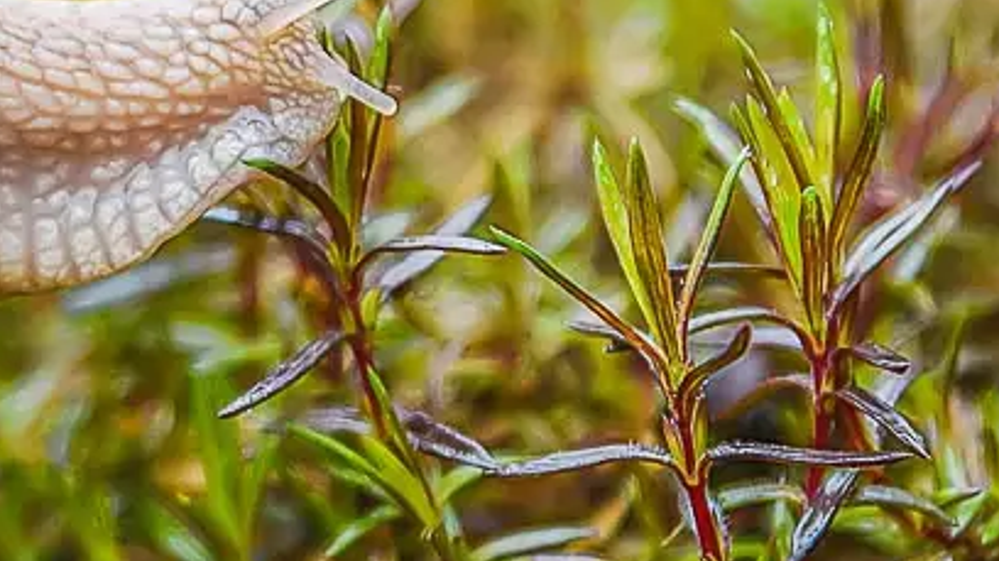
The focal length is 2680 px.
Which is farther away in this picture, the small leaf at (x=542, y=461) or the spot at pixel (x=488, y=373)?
The spot at pixel (x=488, y=373)
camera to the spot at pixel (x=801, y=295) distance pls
15.5 cm
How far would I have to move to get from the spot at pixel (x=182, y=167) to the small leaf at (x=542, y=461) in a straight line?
3.2 cm
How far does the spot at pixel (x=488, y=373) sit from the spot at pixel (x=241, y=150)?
2.7 cm
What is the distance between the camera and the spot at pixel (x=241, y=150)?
17.0 cm
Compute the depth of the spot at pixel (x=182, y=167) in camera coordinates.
17.3 cm
